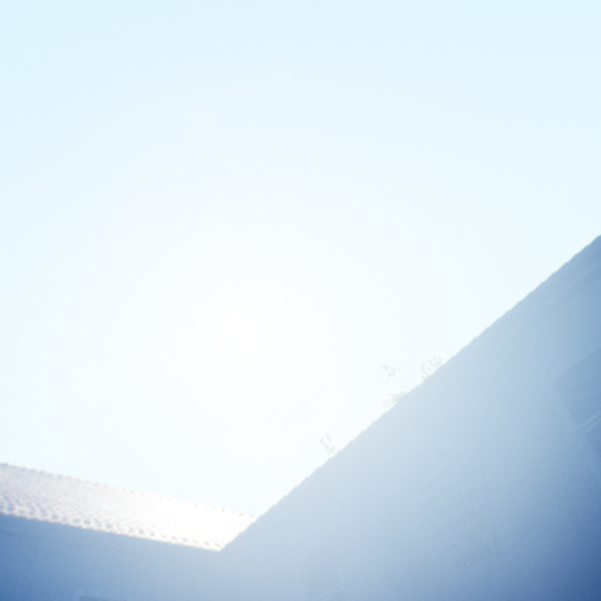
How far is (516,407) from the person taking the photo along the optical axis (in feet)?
24.9

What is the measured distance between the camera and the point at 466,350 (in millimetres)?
7991

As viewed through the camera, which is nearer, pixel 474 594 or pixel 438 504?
pixel 474 594

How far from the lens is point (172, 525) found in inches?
485

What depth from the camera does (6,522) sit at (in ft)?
28.8

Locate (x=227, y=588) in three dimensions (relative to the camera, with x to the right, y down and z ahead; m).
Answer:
(-1.35, 5.30, 10.81)

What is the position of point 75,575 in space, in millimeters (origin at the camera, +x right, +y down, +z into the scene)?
(-3555, 4353, 9257)

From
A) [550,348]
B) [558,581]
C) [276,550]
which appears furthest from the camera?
[276,550]

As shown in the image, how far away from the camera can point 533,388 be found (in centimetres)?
750

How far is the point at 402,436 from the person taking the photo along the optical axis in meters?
8.90

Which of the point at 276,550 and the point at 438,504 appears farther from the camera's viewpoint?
the point at 276,550

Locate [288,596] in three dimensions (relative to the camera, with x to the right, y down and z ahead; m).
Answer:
(-0.21, 4.79, 9.54)

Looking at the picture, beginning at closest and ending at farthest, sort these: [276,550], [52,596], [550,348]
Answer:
[550,348], [52,596], [276,550]

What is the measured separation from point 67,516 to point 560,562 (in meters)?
7.74

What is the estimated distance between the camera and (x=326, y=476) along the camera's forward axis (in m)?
9.43

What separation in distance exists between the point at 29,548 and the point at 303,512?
171 inches

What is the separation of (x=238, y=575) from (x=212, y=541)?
1.17 metres

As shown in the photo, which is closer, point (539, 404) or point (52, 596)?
point (539, 404)

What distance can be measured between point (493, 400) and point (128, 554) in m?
6.58

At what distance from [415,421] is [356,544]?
6.64 ft

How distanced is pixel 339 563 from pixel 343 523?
0.58 meters

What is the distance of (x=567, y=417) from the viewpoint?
7.00 metres

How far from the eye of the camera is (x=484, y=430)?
7.83m
